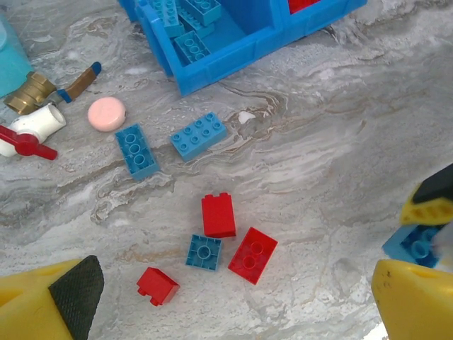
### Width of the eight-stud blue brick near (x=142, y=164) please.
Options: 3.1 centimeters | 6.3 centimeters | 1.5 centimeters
3.1 centimeters

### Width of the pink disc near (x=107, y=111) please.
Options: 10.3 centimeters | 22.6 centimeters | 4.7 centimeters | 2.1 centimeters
4.7 centimeters

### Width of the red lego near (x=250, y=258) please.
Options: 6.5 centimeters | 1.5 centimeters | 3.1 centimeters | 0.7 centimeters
3.1 centimeters

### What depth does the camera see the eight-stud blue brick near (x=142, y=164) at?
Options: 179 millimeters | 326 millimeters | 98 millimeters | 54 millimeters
326 millimeters

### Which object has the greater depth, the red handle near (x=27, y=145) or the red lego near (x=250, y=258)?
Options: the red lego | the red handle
the red handle

